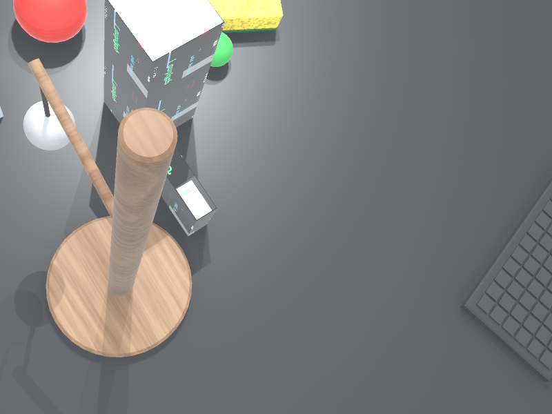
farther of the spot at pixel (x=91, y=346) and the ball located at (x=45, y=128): spot at pixel (x=91, y=346)
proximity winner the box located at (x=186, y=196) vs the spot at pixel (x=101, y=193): spot at pixel (x=101, y=193)
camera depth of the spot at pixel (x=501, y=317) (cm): 79
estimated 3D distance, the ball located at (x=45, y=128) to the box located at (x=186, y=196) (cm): 18
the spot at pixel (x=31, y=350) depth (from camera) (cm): 68
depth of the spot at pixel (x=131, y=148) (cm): 29
